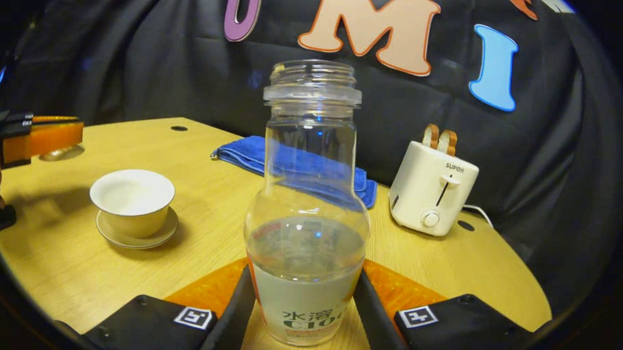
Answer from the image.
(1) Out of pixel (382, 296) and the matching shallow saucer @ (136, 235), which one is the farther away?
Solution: The matching shallow saucer @ (136, 235).
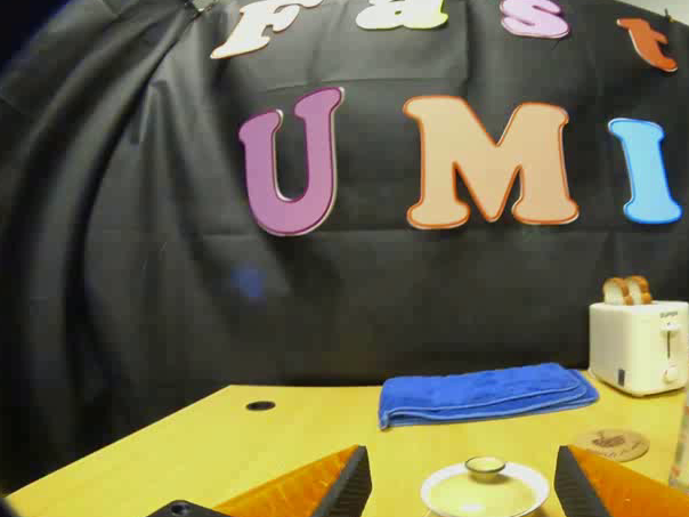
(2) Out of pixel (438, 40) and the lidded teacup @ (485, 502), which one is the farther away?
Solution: Pixel (438, 40).
